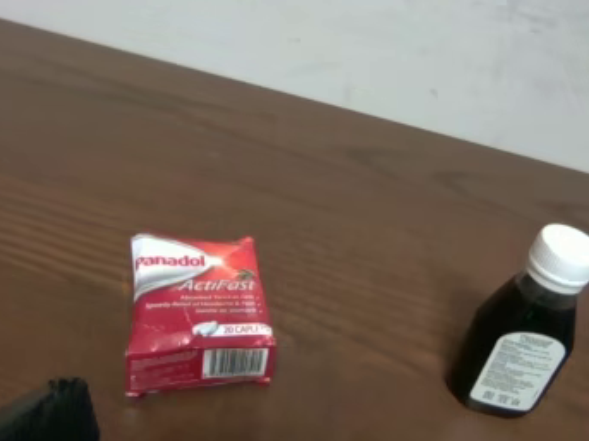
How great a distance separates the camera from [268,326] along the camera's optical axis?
285 mm

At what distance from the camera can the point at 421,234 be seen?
0.436 m

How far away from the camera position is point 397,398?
0.302 m

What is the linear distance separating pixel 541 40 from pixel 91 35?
0.485 metres

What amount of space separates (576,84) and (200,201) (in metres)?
0.392

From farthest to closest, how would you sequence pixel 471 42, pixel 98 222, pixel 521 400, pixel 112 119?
pixel 471 42
pixel 112 119
pixel 98 222
pixel 521 400

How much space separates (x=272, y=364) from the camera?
0.955 ft

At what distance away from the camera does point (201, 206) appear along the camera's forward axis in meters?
0.421

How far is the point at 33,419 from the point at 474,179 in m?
0.494

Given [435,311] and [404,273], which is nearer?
[435,311]

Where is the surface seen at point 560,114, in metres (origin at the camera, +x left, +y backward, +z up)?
(-0.278, -0.556, 0.111)

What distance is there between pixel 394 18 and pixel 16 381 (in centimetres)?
45.1

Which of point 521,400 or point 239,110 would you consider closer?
point 521,400

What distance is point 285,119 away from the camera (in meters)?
0.565

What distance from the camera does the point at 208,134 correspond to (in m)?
0.513

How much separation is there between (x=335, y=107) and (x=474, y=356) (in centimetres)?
38.1

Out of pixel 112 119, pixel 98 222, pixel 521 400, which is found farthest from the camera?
pixel 112 119

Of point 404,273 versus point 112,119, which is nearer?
point 404,273

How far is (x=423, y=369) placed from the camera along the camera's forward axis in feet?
1.057

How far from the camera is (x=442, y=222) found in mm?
454

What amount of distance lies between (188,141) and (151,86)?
11.5 cm

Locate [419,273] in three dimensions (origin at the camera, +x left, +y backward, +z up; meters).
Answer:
(-0.090, -0.394, -0.038)

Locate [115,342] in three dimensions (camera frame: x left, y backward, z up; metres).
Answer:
(0.094, -0.307, -0.064)
